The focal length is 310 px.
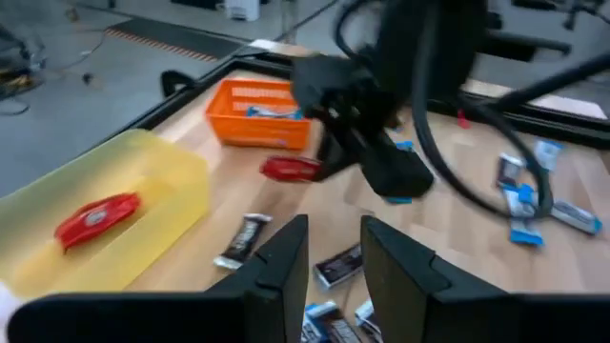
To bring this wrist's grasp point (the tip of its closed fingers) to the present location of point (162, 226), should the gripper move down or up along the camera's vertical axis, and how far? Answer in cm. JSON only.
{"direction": "down", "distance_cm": 3.1}

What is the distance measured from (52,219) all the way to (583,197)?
644mm

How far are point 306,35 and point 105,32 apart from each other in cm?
205.5

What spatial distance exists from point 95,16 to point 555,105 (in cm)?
436.6

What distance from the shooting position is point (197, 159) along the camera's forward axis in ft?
1.099

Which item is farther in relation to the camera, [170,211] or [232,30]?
[232,30]

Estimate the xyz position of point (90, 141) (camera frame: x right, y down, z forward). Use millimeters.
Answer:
(-1282, -195, 1802)

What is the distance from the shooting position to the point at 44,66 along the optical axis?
2.478 m

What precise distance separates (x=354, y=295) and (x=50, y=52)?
3.508 m

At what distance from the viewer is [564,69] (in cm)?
46.3

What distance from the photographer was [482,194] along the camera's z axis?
1.331 feet

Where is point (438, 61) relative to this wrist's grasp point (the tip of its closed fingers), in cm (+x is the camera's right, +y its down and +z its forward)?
(6.5, -8.4, 6.5)

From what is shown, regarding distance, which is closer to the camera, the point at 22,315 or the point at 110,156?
the point at 22,315

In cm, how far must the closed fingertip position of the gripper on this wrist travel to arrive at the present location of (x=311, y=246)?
23.3

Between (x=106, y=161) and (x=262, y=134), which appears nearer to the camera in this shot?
(x=106, y=161)

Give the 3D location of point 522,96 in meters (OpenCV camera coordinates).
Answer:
(0.350, -0.127, 0.497)

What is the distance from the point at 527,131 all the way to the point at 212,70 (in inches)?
22.94

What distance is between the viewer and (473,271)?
1.053ft

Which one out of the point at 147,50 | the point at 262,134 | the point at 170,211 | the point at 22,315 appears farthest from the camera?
the point at 147,50

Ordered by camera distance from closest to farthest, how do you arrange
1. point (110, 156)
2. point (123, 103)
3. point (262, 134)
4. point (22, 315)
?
point (22, 315) → point (110, 156) → point (262, 134) → point (123, 103)

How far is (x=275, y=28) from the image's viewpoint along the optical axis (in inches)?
135.54

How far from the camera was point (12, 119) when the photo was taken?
1931mm

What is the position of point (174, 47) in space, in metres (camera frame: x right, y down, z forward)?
(-1.267, -1.217, 2.928)

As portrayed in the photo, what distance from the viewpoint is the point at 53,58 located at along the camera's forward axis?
8.488 feet

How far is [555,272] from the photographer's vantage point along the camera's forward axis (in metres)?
0.323

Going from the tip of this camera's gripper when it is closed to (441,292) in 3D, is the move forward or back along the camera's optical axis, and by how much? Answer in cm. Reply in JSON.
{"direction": "back", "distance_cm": 5.1}

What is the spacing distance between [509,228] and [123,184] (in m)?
0.471
